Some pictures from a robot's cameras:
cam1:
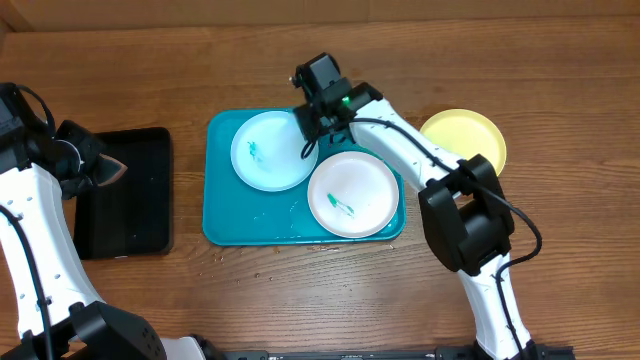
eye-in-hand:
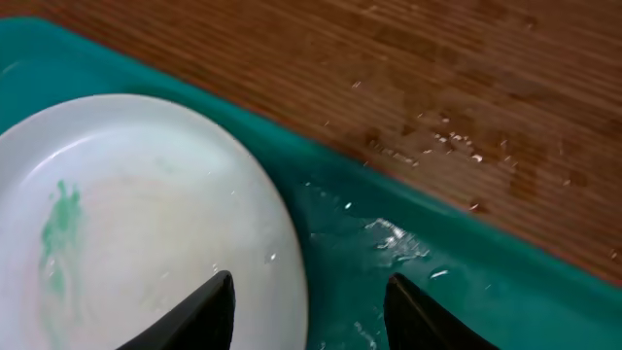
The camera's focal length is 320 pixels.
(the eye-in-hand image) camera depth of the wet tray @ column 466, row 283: 5.5 in.
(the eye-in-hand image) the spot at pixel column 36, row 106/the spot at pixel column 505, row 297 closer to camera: The spot at pixel column 505, row 297.
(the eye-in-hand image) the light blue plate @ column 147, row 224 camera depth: 6.0 in.
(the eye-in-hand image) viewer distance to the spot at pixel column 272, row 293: 5.4 in.
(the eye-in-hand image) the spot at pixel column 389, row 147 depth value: 6.1 in.
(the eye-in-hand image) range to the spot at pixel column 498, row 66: 6.0 in.
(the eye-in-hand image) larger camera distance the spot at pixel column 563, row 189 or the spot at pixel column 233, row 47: The spot at pixel column 233, row 47.
